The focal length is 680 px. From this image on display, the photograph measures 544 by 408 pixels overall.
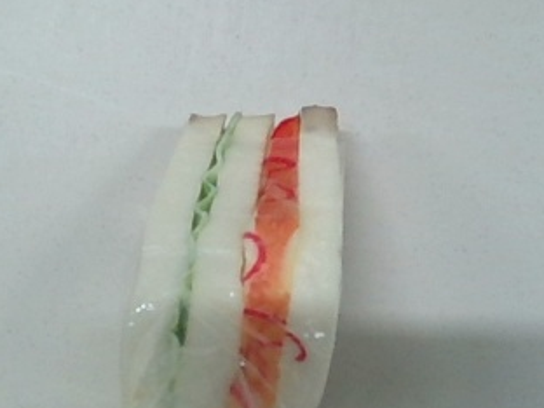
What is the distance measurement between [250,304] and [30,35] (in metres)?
0.138

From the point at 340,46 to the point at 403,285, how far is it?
0.082 metres

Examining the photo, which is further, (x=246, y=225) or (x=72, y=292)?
(x=72, y=292)

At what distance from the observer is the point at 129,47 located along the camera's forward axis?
22.8 centimetres

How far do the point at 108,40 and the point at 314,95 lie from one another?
7.0cm

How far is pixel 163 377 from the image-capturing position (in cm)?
13.1

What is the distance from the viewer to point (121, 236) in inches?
8.98

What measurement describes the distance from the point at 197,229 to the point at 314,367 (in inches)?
1.62

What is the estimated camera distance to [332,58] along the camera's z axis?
229mm

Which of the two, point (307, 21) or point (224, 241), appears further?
point (307, 21)

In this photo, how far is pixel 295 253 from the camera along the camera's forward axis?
14.9 centimetres

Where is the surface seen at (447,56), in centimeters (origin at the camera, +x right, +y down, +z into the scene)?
(5.8, -4.8, 22.9)

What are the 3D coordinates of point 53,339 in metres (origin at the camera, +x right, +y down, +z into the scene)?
(-0.075, 0.047, 0.228)

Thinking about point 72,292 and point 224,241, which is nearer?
point 224,241

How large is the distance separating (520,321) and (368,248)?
0.191 feet

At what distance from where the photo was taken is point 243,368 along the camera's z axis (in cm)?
13.3

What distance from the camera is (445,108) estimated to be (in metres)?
0.229

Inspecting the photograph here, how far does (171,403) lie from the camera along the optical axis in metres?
0.128

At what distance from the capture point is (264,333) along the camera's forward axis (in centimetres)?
13.7

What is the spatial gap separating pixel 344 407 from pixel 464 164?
9.2 cm

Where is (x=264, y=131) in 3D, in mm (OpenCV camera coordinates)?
(-2, -19, 186)
